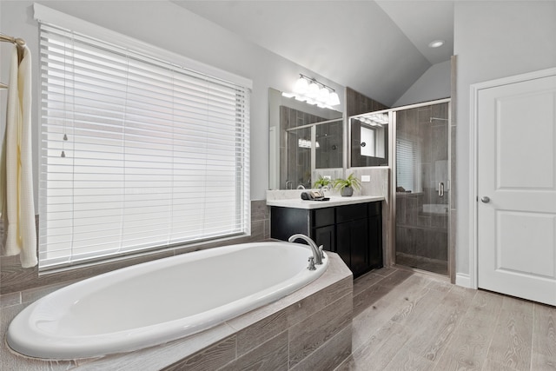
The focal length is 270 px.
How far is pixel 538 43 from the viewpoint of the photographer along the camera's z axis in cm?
224

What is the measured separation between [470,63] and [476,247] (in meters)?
1.71

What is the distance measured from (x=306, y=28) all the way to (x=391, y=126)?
1.50 m

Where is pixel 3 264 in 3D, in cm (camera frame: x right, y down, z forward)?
(-138, 40, 138)

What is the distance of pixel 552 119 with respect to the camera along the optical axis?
2.17 metres

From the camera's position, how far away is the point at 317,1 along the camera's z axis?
7.70ft

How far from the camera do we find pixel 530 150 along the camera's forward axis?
7.43 ft

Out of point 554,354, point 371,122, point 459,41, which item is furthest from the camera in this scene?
point 371,122

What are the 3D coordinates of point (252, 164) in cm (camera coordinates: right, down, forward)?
(-24, -19, 252)

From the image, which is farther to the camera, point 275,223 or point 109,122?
point 275,223

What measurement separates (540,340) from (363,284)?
1247 mm

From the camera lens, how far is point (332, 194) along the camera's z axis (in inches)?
132

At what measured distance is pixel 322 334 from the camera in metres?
1.36

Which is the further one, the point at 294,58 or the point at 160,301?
the point at 294,58

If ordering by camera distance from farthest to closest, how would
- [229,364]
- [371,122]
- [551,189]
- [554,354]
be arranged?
1. [371,122]
2. [551,189]
3. [554,354]
4. [229,364]

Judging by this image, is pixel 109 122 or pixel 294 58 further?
pixel 294 58

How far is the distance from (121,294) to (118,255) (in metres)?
0.43

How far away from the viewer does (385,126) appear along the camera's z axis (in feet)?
10.9

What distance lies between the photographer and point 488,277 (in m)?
2.48

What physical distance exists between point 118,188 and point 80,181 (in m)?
0.21

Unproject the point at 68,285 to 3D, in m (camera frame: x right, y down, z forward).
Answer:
(-1.08, 0.51, 1.40)

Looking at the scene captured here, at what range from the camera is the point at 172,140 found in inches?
79.3

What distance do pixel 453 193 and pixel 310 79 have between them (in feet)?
6.22
